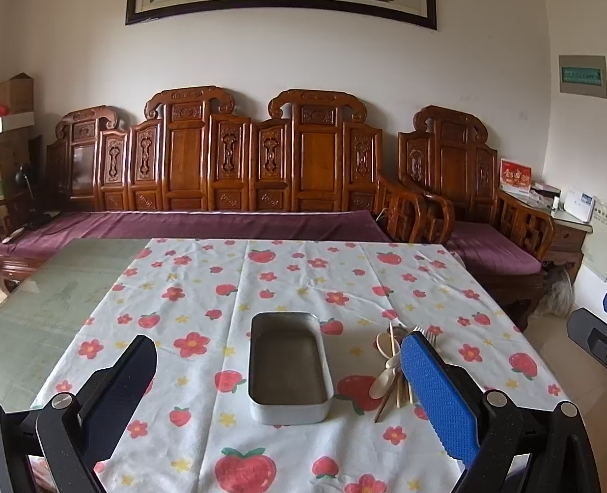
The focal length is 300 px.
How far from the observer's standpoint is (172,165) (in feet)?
4.91

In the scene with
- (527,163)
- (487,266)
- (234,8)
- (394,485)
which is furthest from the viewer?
(527,163)

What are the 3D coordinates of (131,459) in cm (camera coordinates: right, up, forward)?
(-23.1, -29.7, 28.9)

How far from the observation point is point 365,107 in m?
1.48

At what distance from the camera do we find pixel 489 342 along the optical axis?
0.56 m

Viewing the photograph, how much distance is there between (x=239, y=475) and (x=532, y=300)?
5.131ft

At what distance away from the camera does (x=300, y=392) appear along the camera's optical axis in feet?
1.48

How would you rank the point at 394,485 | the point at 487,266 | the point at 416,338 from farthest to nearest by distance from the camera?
the point at 487,266 → the point at 394,485 → the point at 416,338

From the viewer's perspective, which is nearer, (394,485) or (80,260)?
(394,485)

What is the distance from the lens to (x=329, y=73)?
1.45 meters

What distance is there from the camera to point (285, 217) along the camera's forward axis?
148.2 centimetres

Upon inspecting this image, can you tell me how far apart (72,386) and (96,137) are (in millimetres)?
1614

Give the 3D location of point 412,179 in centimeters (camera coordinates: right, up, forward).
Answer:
(60.8, 37.1, 157.9)

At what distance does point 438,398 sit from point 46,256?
152.1cm

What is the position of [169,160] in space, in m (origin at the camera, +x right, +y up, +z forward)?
(-0.726, 0.477, 1.489)

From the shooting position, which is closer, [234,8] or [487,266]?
[487,266]

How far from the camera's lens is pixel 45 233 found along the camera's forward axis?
1.15 meters

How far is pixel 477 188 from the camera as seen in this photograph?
160.6 cm

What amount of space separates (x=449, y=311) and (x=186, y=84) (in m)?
1.63

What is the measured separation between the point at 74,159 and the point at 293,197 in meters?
1.41

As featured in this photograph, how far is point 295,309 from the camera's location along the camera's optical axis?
0.65m

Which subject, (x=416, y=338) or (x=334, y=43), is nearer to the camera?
(x=416, y=338)

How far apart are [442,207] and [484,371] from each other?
758 mm
